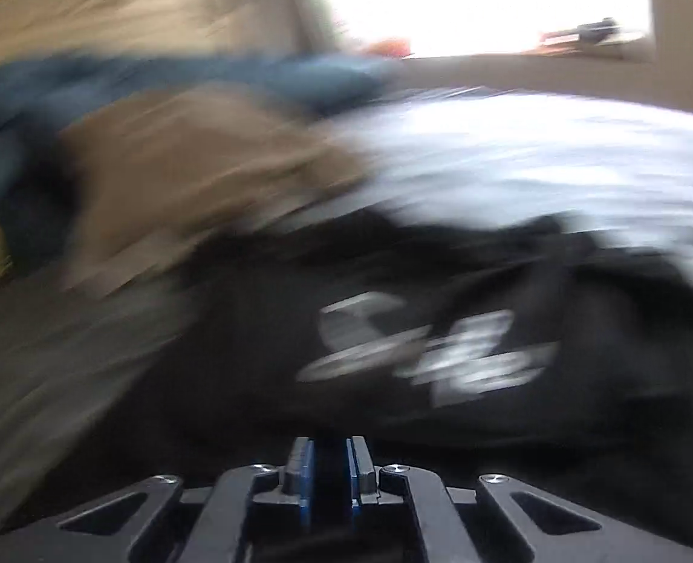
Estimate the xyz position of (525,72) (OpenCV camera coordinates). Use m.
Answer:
(0.858, -1.031, 1.897)

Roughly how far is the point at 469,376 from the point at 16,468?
1.134 ft

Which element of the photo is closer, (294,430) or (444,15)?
(294,430)

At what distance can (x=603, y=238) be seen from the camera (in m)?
0.41

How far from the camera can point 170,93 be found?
681 mm

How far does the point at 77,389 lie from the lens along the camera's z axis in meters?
0.33

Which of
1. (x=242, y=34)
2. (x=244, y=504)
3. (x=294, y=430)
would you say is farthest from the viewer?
(x=242, y=34)

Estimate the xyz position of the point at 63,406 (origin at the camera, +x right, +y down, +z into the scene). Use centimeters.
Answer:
(-23.7, 9.8, 31.4)

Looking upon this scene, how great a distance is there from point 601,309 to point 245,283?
0.31 metres

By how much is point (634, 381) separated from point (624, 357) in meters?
0.02

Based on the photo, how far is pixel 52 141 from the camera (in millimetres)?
737

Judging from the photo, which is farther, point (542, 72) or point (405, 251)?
point (542, 72)

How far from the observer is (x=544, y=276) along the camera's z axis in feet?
1.14

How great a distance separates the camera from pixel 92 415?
299 millimetres

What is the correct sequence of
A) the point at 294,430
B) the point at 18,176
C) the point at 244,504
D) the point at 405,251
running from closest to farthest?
the point at 244,504 → the point at 294,430 → the point at 405,251 → the point at 18,176

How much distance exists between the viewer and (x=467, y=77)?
2.04 m

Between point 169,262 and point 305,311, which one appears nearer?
point 305,311

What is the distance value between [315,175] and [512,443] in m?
0.53

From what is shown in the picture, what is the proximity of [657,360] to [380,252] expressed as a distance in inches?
10.39

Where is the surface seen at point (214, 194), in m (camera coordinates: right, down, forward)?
(-0.171, -0.117, 0.570)

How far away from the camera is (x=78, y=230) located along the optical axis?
0.62 meters

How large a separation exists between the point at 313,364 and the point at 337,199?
1.191ft

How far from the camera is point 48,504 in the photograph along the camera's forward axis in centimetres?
22.1
